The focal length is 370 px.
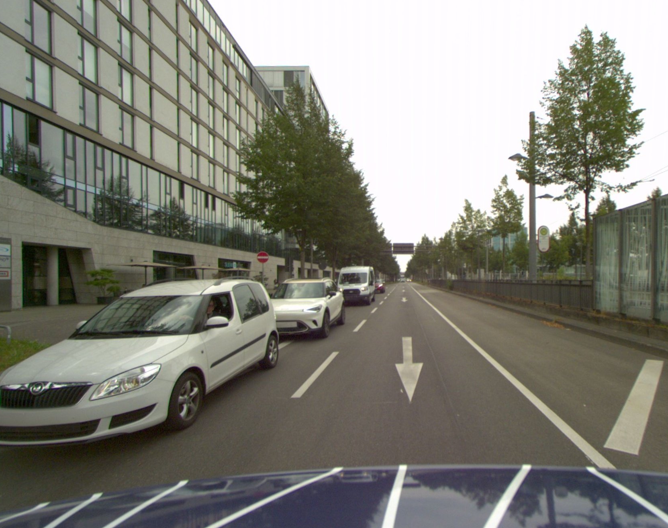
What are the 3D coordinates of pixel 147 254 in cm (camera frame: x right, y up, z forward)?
(-1319, 57, 3021)

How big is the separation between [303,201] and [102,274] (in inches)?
540

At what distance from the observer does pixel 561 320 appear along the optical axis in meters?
10.6

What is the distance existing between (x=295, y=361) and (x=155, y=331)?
2688 millimetres

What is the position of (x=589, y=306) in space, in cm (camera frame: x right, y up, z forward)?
(730, -120, 918)

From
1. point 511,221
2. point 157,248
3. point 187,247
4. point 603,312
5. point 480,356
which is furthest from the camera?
point 187,247

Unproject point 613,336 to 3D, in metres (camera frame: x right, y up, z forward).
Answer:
(6.58, -1.70, 7.43)

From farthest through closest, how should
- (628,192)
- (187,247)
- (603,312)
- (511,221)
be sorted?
(187,247)
(511,221)
(628,192)
(603,312)

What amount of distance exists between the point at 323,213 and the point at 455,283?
69.6 ft

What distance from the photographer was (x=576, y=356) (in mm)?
6445

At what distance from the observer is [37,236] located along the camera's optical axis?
22331mm

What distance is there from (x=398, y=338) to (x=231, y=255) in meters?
35.6

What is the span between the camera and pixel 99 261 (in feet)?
85.2

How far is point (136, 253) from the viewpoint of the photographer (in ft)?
95.7

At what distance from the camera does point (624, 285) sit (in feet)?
25.0

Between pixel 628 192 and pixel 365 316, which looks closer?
pixel 628 192

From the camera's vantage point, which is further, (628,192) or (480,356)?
(628,192)

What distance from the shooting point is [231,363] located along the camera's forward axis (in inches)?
212

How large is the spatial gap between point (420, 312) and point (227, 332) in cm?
1244

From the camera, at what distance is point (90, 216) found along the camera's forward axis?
26120mm

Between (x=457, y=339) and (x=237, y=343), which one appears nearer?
(x=237, y=343)

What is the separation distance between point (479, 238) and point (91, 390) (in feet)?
95.8

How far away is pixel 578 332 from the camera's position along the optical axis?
842 centimetres
